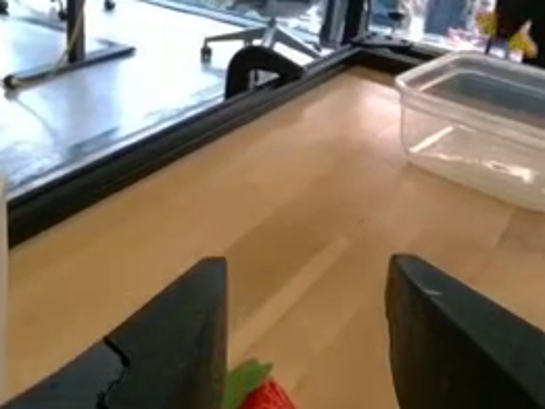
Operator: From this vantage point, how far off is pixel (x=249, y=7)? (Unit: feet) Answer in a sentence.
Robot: The depth is 11.6 ft.
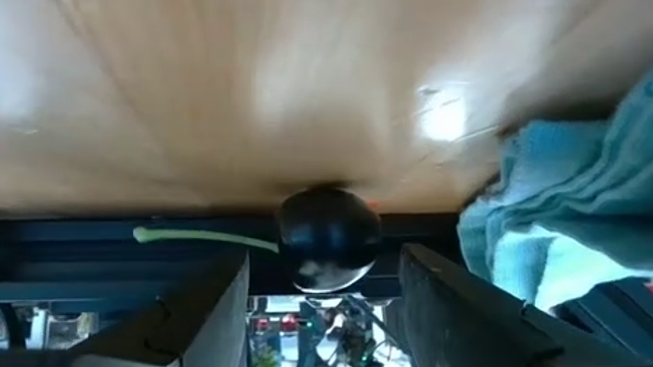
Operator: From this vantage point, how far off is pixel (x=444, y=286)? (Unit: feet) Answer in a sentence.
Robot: The depth is 0.3 ft.
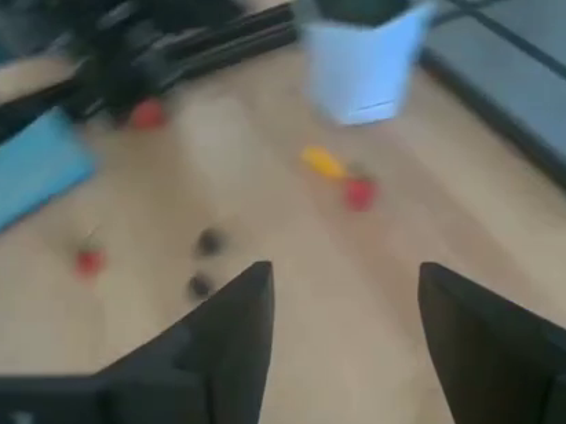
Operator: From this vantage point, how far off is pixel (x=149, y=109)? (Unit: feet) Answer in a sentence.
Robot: The depth is 1.9 ft.
